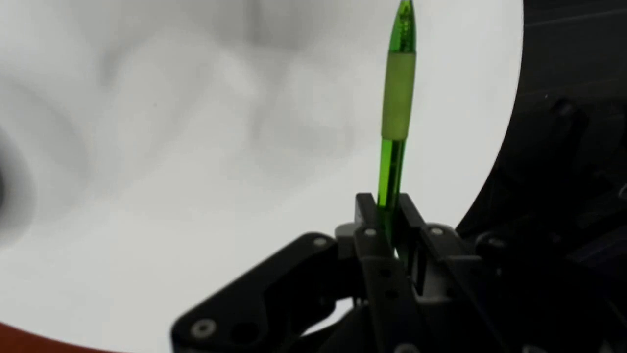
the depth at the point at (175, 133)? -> 305 millimetres
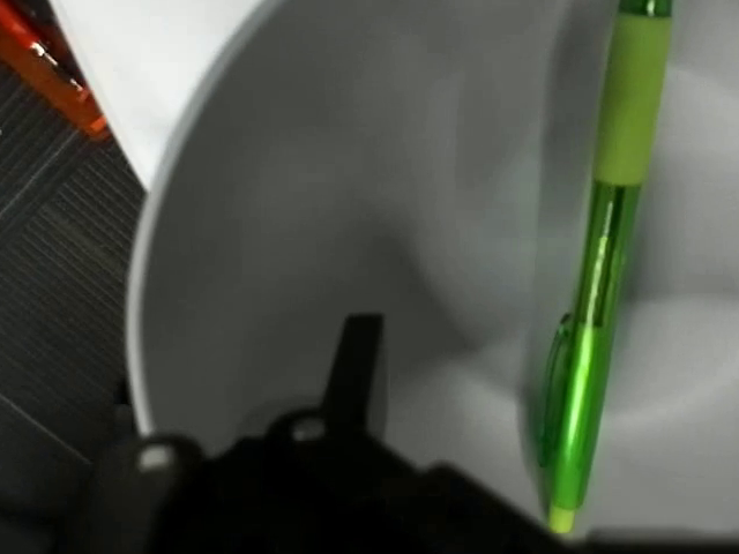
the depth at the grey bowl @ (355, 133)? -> 154 millimetres
